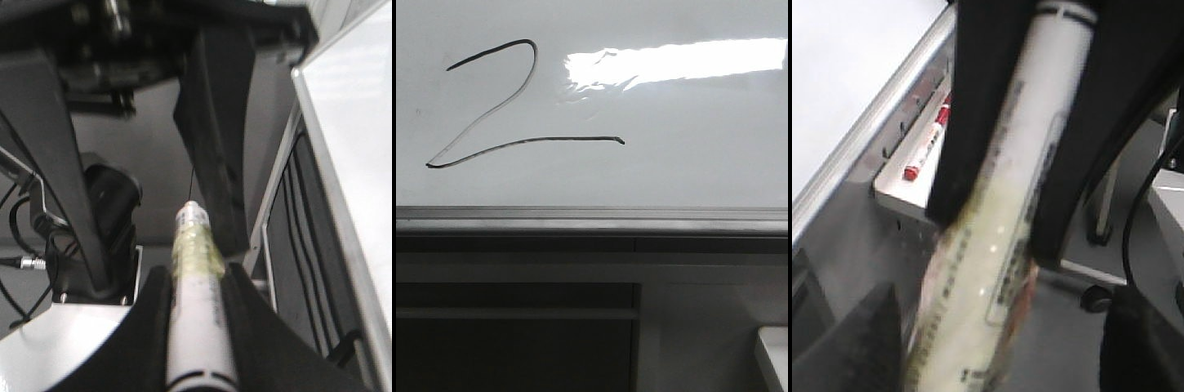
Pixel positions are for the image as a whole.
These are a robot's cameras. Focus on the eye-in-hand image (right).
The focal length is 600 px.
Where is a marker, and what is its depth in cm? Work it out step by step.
Position in the image: (993, 252)
Opposite edges: (948, 227), (1031, 261)
Size in pixels = √((1031 − 948)² + (261 − 227)²) = 90 px
Real size ≈ 1.7 cm
Distance from the camera = focal length × real size / size in pixels = 600 × 1.7 / 90 = 11.3 cm
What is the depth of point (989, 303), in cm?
10.6
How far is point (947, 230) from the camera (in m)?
0.112
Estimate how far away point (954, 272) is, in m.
0.108
